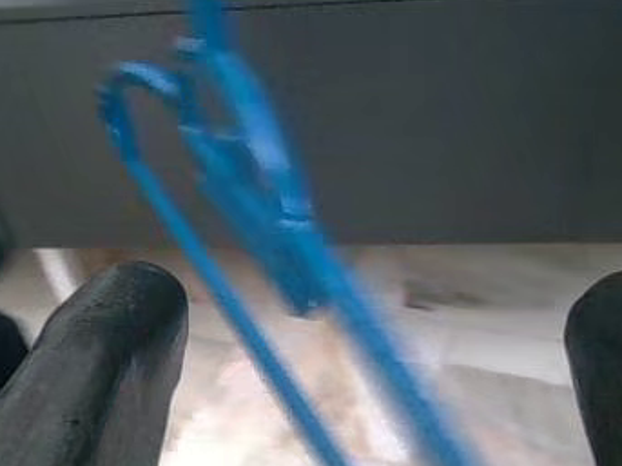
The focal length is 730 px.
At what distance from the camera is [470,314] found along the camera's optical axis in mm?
915

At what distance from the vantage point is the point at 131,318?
0.273 ft

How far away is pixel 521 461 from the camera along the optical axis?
0.759 metres

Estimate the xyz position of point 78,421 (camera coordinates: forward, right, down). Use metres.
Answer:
(0.064, -0.020, 0.017)

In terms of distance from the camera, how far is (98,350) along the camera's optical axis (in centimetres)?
7.4

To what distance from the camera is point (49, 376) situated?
0.227 feet

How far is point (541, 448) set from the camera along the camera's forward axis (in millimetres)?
768

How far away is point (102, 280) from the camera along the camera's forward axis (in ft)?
0.311

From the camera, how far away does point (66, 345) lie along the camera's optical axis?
0.245 ft

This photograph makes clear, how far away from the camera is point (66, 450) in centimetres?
6.1
